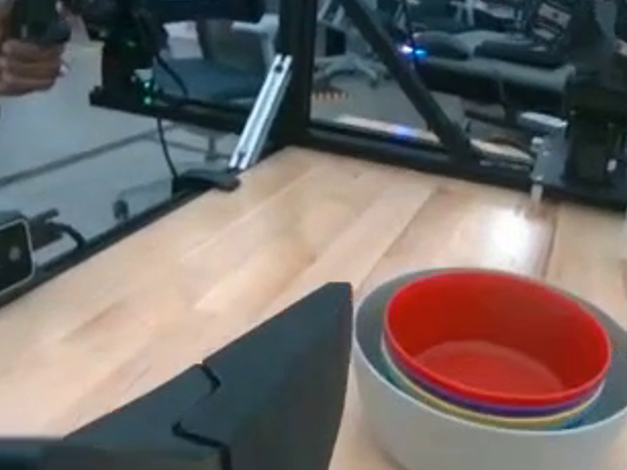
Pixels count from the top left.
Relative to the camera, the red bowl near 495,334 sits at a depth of 0.398m.
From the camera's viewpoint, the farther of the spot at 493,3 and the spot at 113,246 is the spot at 493,3.
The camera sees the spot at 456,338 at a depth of 0.403m.
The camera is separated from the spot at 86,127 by 3.262m.
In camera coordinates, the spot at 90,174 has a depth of 2.738m.
